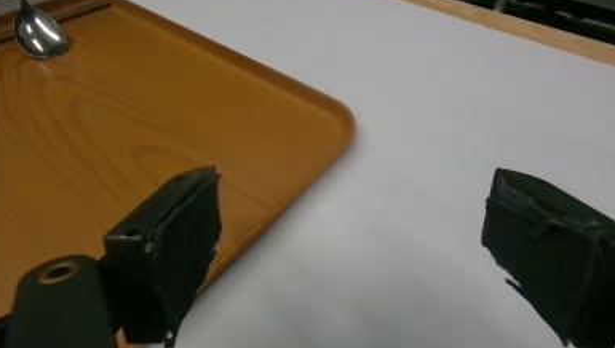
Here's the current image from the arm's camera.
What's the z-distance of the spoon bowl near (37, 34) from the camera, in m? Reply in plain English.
In this image, the depth of the spoon bowl near (37, 34) is roughly 0.320 m.

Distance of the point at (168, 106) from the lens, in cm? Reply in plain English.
From where the picture was taken, the point at (168, 106) is about 27.5 cm away.

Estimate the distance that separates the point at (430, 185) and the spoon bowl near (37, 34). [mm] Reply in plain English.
distance from the point at (430, 185) to the spoon bowl near (37, 34) is roughly 366 mm

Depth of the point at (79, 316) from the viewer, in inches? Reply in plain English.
The distance from the camera to the point at (79, 316) is 2.0 in.

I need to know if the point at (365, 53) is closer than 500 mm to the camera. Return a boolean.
True

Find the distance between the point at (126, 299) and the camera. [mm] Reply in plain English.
The point at (126, 299) lies at roughly 66 mm from the camera.

